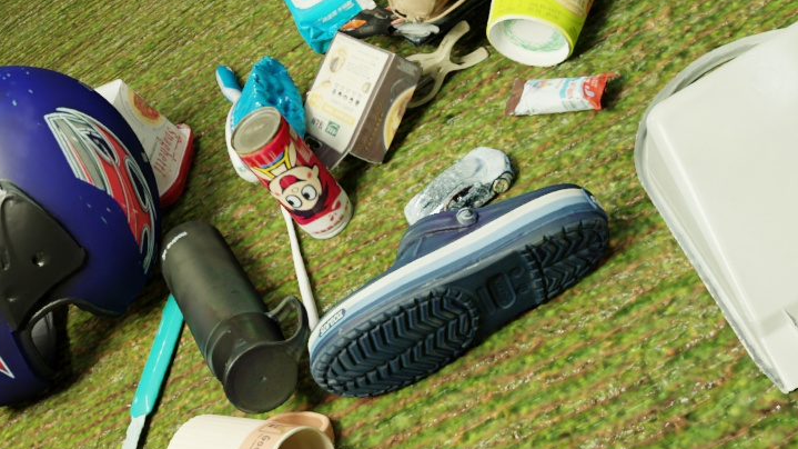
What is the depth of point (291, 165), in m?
0.899
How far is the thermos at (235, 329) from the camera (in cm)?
87.4
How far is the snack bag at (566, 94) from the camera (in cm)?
89.9
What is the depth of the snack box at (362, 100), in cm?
100.1
